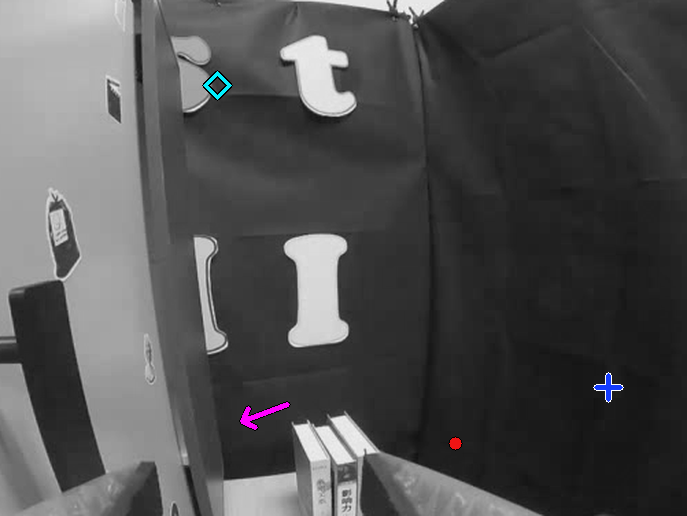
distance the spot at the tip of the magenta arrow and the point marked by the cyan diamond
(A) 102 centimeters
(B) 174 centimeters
(A)
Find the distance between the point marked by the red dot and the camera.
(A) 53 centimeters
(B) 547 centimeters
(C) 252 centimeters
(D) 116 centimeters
(D)
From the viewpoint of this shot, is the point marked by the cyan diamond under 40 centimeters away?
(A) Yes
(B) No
(B)
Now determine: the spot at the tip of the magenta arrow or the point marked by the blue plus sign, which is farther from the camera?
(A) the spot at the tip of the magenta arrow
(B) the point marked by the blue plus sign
(A)
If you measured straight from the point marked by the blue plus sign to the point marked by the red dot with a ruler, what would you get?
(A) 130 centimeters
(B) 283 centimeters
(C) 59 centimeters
(C)
